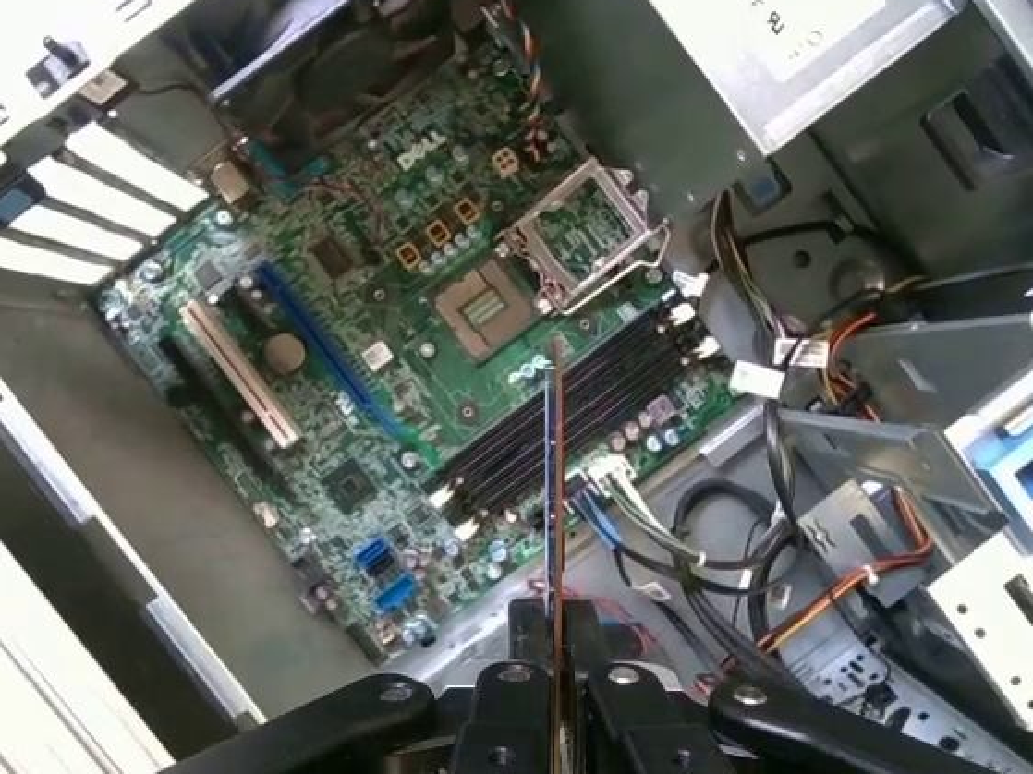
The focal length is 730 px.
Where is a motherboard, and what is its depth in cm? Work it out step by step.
Position in the image: (346, 326)
Endpoints: (235, 489), (631, 186)
Size in pixels = √((631 − 235)² + (489 − 186)²) = 499 px
Real size ≈ 24.9 cm
Depth = focal length × real size / size in pixels = 730 × 24.9 / 499 = 36.4 cm
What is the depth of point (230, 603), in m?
0.304
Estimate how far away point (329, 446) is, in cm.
37.4
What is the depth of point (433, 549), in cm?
37.7
